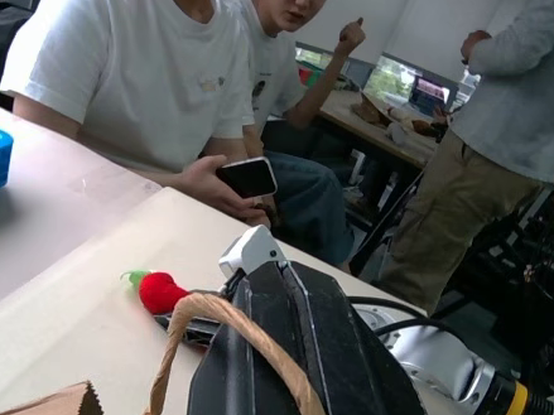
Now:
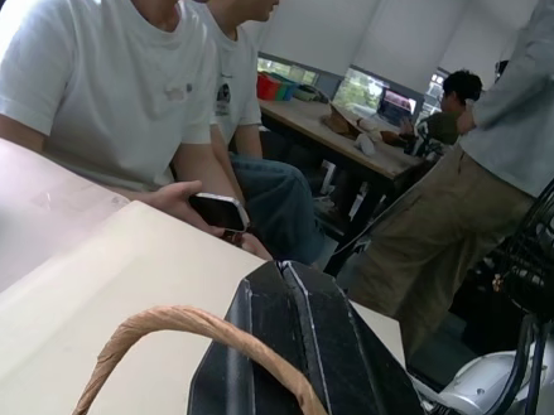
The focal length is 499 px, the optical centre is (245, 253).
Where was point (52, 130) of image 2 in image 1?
[85, 118]
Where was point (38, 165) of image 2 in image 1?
[73, 152]
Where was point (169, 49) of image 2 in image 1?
[203, 41]
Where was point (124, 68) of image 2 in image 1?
[157, 57]
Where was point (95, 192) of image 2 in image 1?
[128, 178]
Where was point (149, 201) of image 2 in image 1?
[179, 182]
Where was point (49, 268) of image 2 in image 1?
[85, 250]
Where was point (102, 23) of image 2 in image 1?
[137, 13]
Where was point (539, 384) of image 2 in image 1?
moved
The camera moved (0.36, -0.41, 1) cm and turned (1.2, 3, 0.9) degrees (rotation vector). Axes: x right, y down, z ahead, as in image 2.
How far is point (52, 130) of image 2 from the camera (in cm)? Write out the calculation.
Match in image 1: (85, 118)
Lens distortion: small
Without the rotation = (85, 118) rotated by (-1.2, -3, -0.9) degrees = (55, 130)
Shift in x = 55 − 52 = 3 px, too small to triangulate
Depth by eye ≈ 76.1 cm
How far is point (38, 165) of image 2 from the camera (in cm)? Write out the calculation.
Match in image 1: (73, 152)
Lens distortion: small
Without the rotation = (73, 152) rotated by (-1.2, -3, -0.9) degrees = (42, 164)
Shift in x = 42 − 38 = 4 px, too small to triangulate
Depth by eye ≈ 66.8 cm
